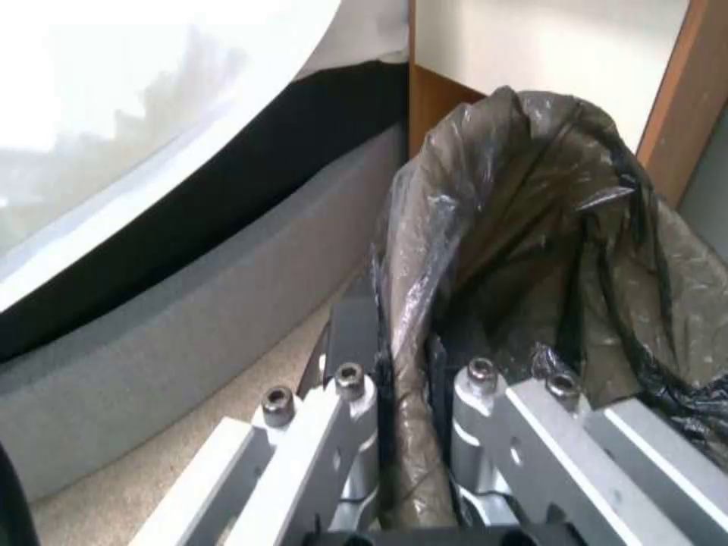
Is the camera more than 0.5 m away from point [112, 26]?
nope
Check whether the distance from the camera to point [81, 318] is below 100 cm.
yep
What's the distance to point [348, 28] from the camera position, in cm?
about 59.2 cm
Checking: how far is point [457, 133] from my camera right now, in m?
about 0.151 m
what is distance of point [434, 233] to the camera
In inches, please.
about 5.3 in
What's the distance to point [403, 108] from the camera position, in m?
about 0.769 m
